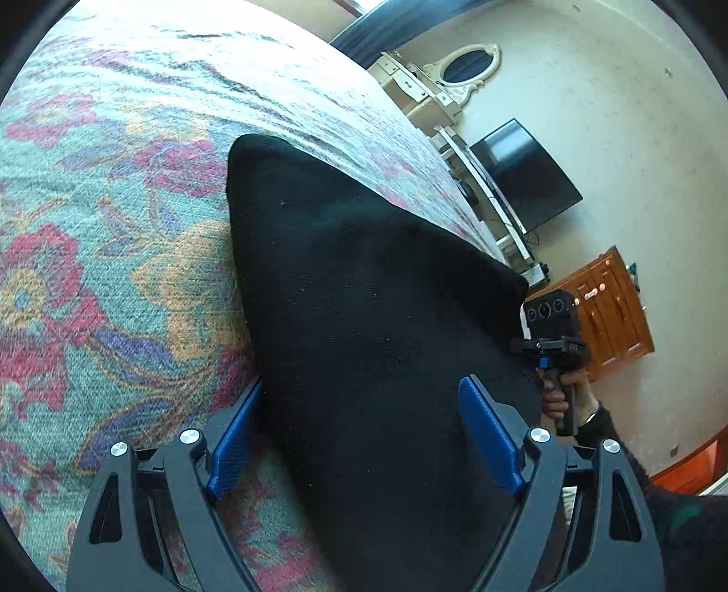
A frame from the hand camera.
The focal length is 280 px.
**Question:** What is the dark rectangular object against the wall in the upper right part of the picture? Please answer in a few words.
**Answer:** A flat-screen television

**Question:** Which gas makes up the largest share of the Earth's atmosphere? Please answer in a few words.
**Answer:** Nitrogen gas

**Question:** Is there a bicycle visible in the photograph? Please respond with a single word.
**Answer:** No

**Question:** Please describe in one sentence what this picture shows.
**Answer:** A gripper with blue pads is positioned over a piece of black fabric lying on a floral-patterned surface, while a person's hand holds another device at the right of a room with furniture along the wall.

**Question:** Estimate depth: the surface at (424, 76).
**Answer:** The surface at (424, 76) sits about 2050 mm away.

**Question:** From where this photo was taken, how far away is the surface at (321, 187)?
**Answer:** Estimated at 122 mm.

**Question:** Where along the depth axis is the tv located at (523, 181), counting from the camera?
**Answer:** 1525 mm from the camera.

**Question:** Report the depth value at the surface at (356, 206).
**Answer:** It's 133 mm away.

